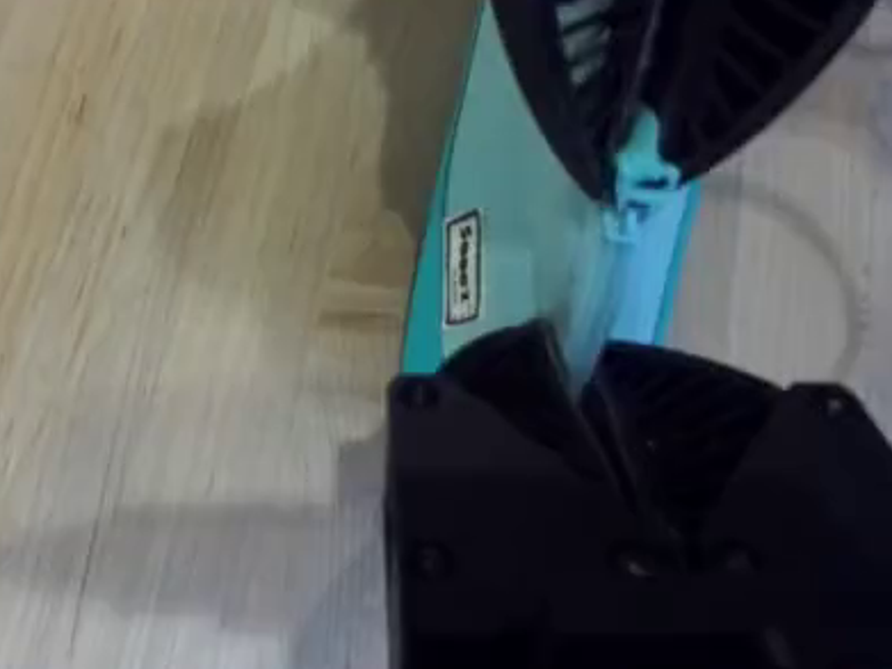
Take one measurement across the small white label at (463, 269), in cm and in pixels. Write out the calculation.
Actual size ≈ 2.9 cm
Edges: (463, 213), (463, 323)
Size in pixels = 323 - 213 = 110 px
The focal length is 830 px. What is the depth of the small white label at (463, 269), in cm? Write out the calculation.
Distance = focal length · actual size / size in pixels = 830 · 2.9 / 110 = 21.9 cm
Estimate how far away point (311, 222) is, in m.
0.288
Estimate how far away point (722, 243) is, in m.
0.295
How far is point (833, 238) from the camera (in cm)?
29.7
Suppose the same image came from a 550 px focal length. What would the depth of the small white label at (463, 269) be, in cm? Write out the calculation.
Distance = focal length · actual size / size in pixels = 550 · 2.9 / 110 = 14.5 cm
